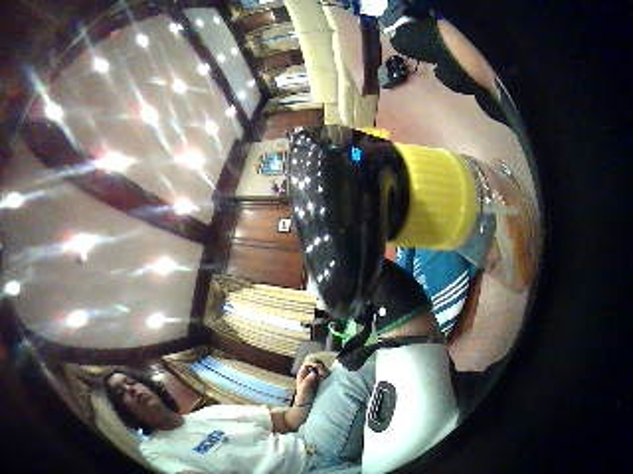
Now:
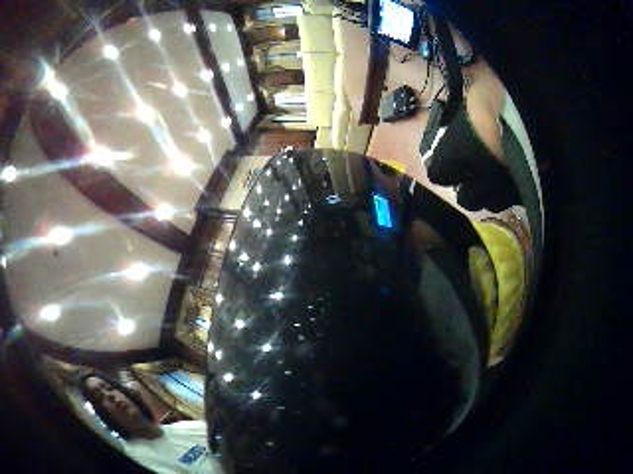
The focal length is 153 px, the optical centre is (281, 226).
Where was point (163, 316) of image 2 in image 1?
[190, 306]
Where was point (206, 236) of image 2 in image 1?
[226, 224]
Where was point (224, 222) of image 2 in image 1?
[241, 209]
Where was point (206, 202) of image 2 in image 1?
[222, 192]
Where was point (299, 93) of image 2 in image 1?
[300, 73]
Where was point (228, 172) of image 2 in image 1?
[239, 161]
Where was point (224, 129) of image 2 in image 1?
[229, 118]
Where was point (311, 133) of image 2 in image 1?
[319, 111]
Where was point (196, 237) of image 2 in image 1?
[217, 227]
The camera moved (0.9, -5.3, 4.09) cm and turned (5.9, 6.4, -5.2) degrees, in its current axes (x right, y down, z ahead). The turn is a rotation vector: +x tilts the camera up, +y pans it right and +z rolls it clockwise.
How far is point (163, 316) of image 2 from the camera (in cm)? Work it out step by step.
In image 1: (190, 306)
Lens distortion: too large to triangulate
Depth ≈ 302.0 cm
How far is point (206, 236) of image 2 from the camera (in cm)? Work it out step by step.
In image 1: (226, 224)
Lens distortion: small
Corrected for the turn = (226, 224) rotated by (-5.9, -6.4, 5.2) degrees = (205, 234)
Parallax in y = 234 - 236 = -2 px, too small to triangulate
Depth ≈ 409.8 cm
